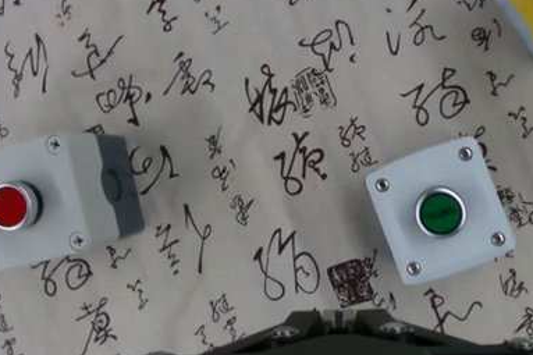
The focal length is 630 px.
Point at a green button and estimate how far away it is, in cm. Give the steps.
Location: (441, 215)
Endpoints: (418, 213), (462, 213)
Apparent span = 462 - 418 = 44 px
Actual span ~ 2.5 cm
Depth = focal length * actual span / apparent span = 630 * 2.5 / 44 = 35.8 cm
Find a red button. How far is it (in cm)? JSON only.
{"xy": [9, 202], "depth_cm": 36.9}
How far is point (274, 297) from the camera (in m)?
0.450
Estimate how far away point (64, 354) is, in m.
0.467
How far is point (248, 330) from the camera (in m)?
0.453
